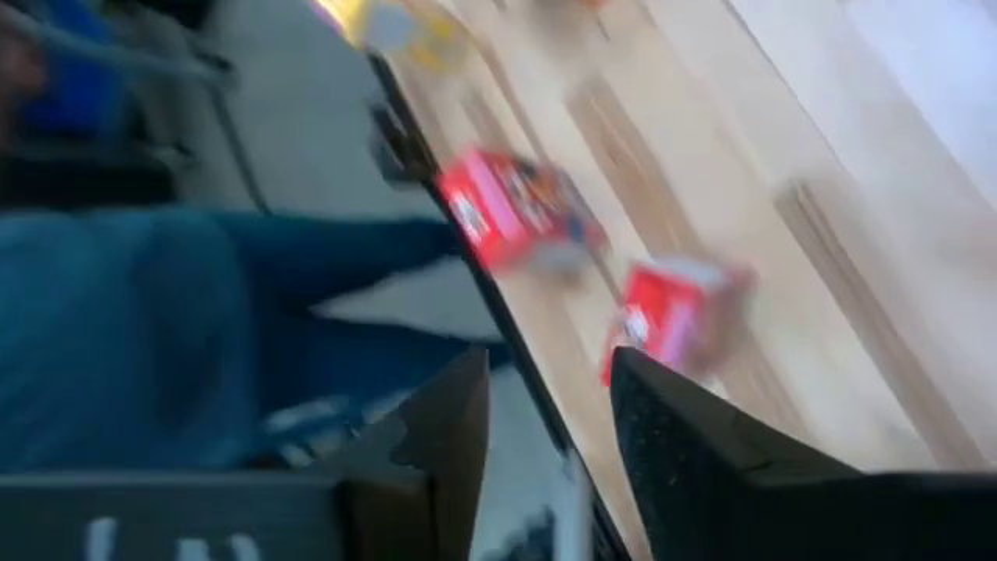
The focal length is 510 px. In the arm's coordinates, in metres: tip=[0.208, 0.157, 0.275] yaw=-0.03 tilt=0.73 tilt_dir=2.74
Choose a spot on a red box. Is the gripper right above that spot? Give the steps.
Red box: at (531, 226)
Going straight down, the gripper lands at: (796, 276)
Error right in the picture: about -0.127 m
Error up in the picture: about 0.030 m
Picture right, in the arm's axes = (cos(yaw), sin(yaw)) = (cos(-0.03), sin(-0.03)) = (1.000, -0.030)
Picture up, in the arm's axes = (-sin(yaw), cos(yaw)) = (0.030, 1.000)
Move = error right * picture right + error up * picture up = -0.127 * (1.000, -0.030) + 0.030 * (0.030, 1.000) = (-0.126, 0.034) m
New position = tip + move = (0.208, 0.157) + (-0.126, 0.034) = (0.082, 0.191) m
Distance to move = sqrt((-0.126)^2 + 0.034^2) = 0.131 m
Lined up (within 0.02 m)? 0.131 >= 0.02, so no
